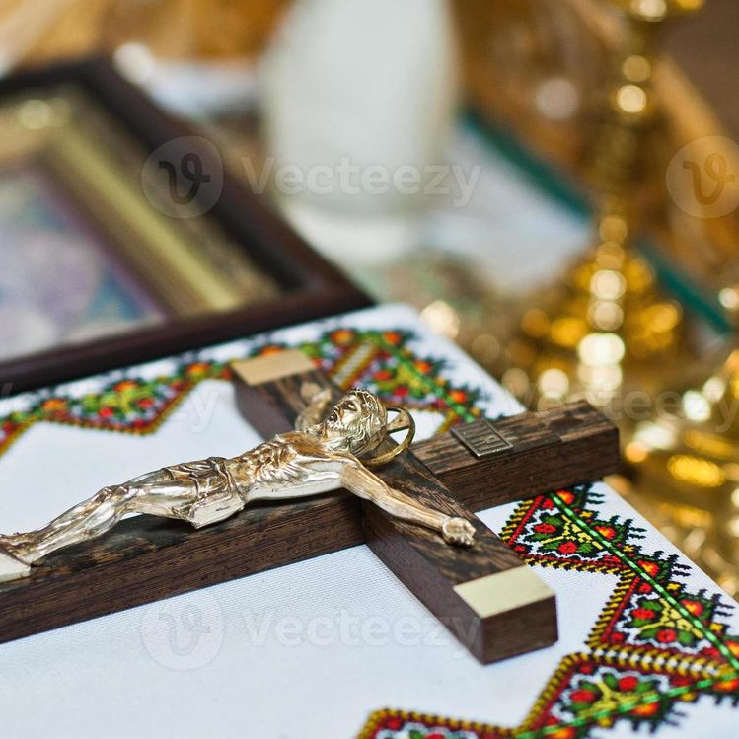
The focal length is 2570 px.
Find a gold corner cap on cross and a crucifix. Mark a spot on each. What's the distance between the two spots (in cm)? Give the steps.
Gold corner cap on cross: at (504, 591), depth ~ 67.2 cm
Crucifix: at (182, 547), depth ~ 70.0 cm
Offset in the image plane ~ 8.6 cm
Depth offset = 70.0 - 67.2 = 2.8 cm
Distance = sqrt(offset in the image plane**2 + depth offset**2) = sqrt(8.6**2 + 2.8**2) = 9.0 cm
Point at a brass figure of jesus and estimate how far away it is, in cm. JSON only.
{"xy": [234, 489], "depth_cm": 70.5}
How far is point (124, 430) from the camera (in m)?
0.79
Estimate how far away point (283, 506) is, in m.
0.71
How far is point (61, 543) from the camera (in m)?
0.69
